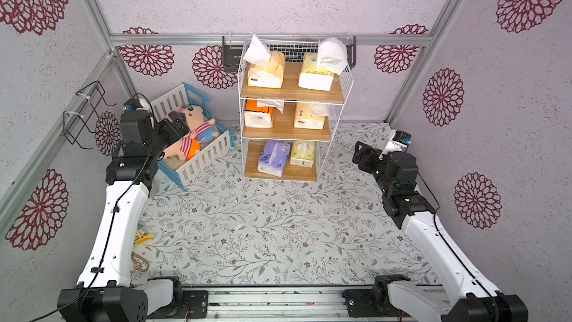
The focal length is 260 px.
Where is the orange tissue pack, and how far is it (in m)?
(258, 113), 0.831 m
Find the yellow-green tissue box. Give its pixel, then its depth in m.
(318, 69), 0.717 m
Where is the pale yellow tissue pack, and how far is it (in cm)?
(312, 116), 83.7 cm
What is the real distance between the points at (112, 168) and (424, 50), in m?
1.12
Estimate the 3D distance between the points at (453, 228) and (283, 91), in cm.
75.4
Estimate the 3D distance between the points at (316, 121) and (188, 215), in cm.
56.7
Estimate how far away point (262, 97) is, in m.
0.73
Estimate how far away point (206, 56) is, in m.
1.02
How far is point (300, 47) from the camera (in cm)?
91.1
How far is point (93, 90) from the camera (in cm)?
83.6
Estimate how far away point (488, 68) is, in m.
0.75
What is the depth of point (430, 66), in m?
1.01
